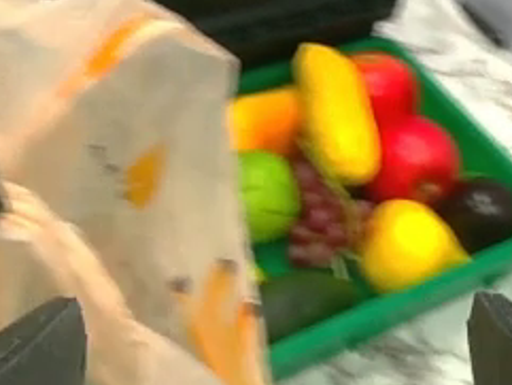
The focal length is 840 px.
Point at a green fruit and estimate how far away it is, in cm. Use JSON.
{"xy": [270, 198], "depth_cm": 59.2}
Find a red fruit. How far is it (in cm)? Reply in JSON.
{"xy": [421, 162], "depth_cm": 62.5}
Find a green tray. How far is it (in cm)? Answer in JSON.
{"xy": [374, 315], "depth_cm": 53.1}
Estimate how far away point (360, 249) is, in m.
0.60
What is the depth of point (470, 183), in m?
0.63
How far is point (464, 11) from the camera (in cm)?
89.5
